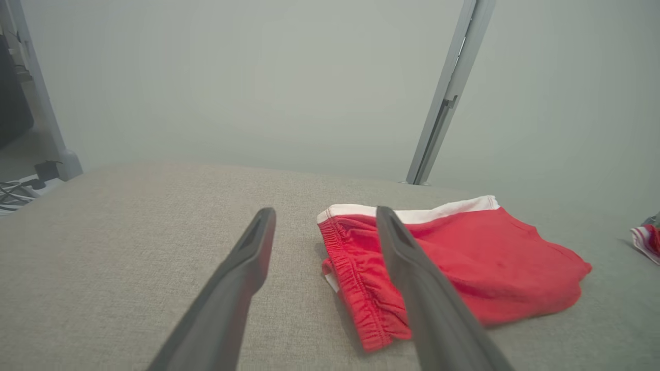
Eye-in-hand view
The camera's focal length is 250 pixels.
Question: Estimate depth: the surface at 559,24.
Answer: 59.5 cm.

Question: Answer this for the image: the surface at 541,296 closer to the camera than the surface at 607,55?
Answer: Yes.

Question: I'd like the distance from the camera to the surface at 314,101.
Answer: 65.2 cm.

